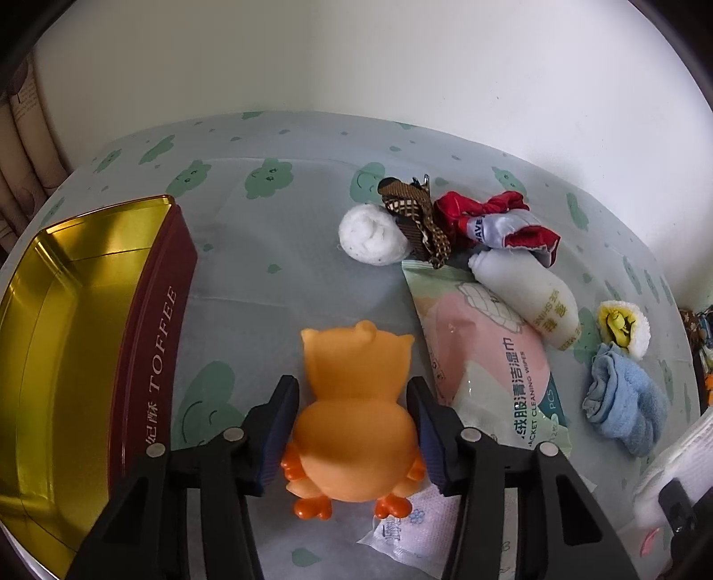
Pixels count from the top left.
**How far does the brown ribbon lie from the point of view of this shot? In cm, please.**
The camera is 14.2 centimeters from the brown ribbon.

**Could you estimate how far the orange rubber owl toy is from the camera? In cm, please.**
It's about 9.2 centimeters away.

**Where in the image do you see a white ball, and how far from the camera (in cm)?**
[370, 237], 15.7 centimeters

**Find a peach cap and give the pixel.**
I don't see a peach cap.

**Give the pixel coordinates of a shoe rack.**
I can't find the shoe rack in this picture.

